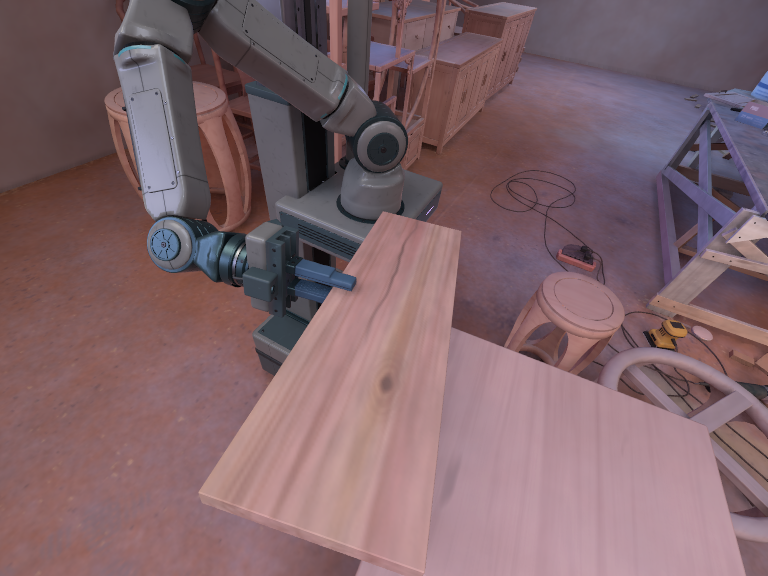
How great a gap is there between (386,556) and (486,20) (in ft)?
13.867

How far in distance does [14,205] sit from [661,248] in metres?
3.804

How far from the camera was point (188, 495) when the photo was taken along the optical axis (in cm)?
100.5

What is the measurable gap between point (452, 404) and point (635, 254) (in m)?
2.226

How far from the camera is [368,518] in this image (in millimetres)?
220

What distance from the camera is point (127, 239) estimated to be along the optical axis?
1.749m

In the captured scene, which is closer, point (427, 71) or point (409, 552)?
point (409, 552)

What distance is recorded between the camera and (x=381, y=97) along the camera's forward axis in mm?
3681

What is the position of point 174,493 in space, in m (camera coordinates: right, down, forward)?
(-0.623, 0.611, 1.005)

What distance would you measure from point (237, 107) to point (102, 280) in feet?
3.779

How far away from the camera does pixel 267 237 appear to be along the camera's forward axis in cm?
39.5

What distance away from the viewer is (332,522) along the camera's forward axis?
0.215 metres

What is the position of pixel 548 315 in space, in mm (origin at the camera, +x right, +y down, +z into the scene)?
(525, 88, 1079)

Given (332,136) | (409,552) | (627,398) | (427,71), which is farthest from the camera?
(427,71)

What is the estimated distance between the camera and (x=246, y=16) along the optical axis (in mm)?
487

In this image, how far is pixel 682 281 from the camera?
1.587 meters

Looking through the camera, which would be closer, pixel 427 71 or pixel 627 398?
pixel 627 398

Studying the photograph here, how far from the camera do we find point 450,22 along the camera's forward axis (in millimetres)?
3278

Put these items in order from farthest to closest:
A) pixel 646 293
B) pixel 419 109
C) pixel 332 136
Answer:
pixel 419 109
pixel 646 293
pixel 332 136

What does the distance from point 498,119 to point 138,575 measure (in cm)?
409.0

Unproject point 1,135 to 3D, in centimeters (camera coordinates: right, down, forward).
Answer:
(-207.3, -82.6, 183.2)

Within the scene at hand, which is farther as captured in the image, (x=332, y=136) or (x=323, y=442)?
(x=332, y=136)

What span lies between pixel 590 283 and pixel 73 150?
2966 mm
